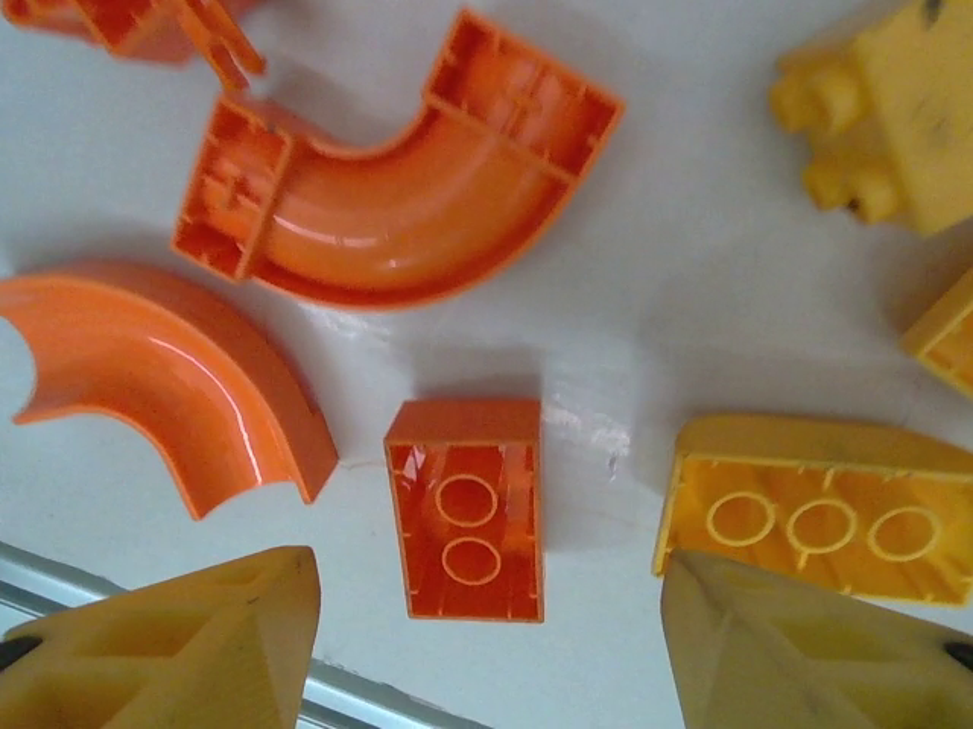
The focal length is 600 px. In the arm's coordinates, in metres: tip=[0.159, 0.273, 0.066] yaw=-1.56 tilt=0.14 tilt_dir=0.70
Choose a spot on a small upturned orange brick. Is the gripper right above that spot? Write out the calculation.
Small upturned orange brick: at (462, 511)
Spot straight below the gripper: (506, 469)
Error right in the picture: about -0.009 m
Error up in the picture: about -0.010 m
Picture right, in the arm's axes = (cos(yaw), sin(yaw)) = (cos(-1.56), sin(-1.56)) = (0.011, -1.000)
Picture up, in the arm's axes = (-sin(yaw), cos(yaw)) = (1.000, 0.011)
Move = error right * picture right + error up * picture up = -0.009 * (0.011, -1.000) + (-0.010) * (1.000, 0.011) = (-0.010, 0.009) m
New position = tip + move = (0.159, 0.273) + (-0.010, 0.009) = (0.149, 0.282) m
Distance to move = sqrt((-0.010)^2 + 0.009^2) = 0.013 m
Lined up (within 0.02 m)? 0.013 < 0.02, so yes
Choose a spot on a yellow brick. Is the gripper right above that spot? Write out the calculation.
Yellow brick: at (823, 511)
Spot straight below the gripper: (506, 469)
Error right in the picture: about 0.064 m
Error up in the picture: about -0.005 m
Picture right, in the arm's axes = (cos(yaw), sin(yaw)) = (cos(-1.56), sin(-1.56)) = (0.011, -1.000)
Picture up, in the arm's axes = (-sin(yaw), cos(yaw)) = (1.000, 0.011)
Move = error right * picture right + error up * picture up = 0.064 * (0.011, -1.000) + (-0.005) * (1.000, 0.011) = (-0.004, -0.064) m
New position = tip + move = (0.159, 0.273) + (-0.004, -0.064) = (0.155, 0.209) m
Distance to move = sqrt((-0.004)^2 + (-0.064)^2) = 0.064 m
Lined up (within 0.02 m)? 0.064 >= 0.02, so no
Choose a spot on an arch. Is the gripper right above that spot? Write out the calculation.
Arch: at (166, 380)
Spot straight below the gripper: (506, 469)
Error right in the picture: about -0.078 m
Error up in the picture: about 0.014 m
Picture right, in the arm's axes = (cos(yaw), sin(yaw)) = (cos(-1.56), sin(-1.56)) = (0.011, -1.000)
Picture up, in the arm's axes = (-sin(yaw), cos(yaw)) = (1.000, 0.011)
Move = error right * picture right + error up * picture up = -0.078 * (0.011, -1.000) + 0.014 * (1.000, 0.011) = (0.013, 0.078) m
New position = tip + move = (0.159, 0.273) + (0.013, 0.078) = (0.172, 0.351) m
Distance to move = sqrt(0.013^2 + 0.078^2) = 0.079 m
Lined up (within 0.02 m)? 0.079 >= 0.02, so no
